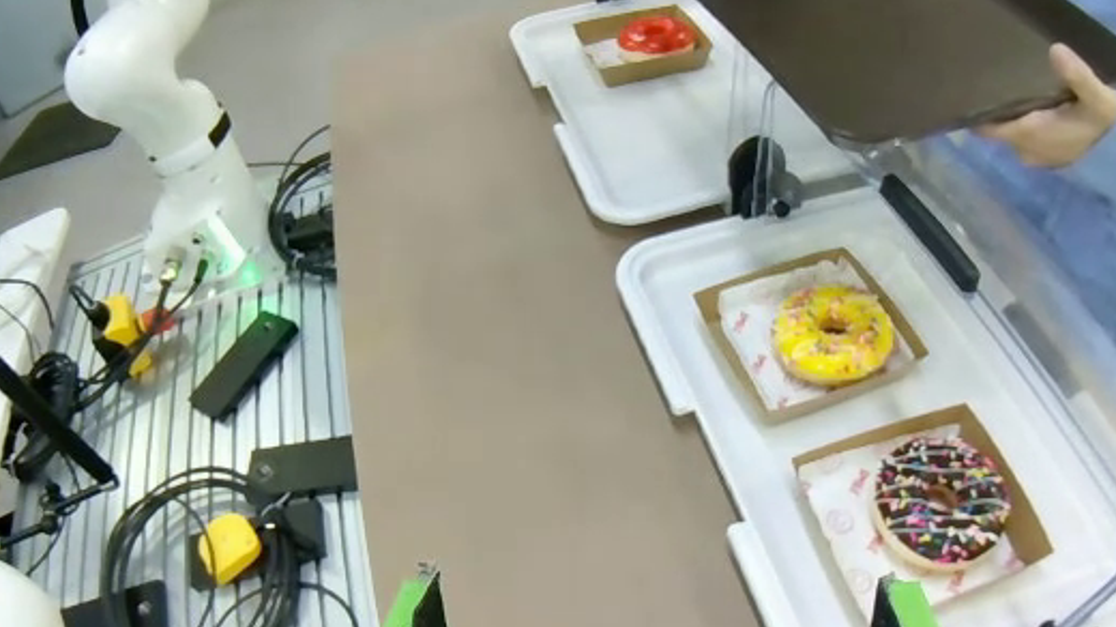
If every pixel's x were replaced by width minus x, which side would the yellow donut seen at 831,331 land on, right or left?
1. right
2. left
2. left
If this photo were flipped left to right, which half would the yellow donut seen at 831,331 appear in, right or left?
1. right
2. left
2. left
Ranked by vertical place in the image, with rank 1 nearest the top edge, which of the yellow donut seen at 831,331 or the sprinkled donut seen at 943,503 has the lower-numbered rank?
1. the sprinkled donut
2. the yellow donut
2. the yellow donut
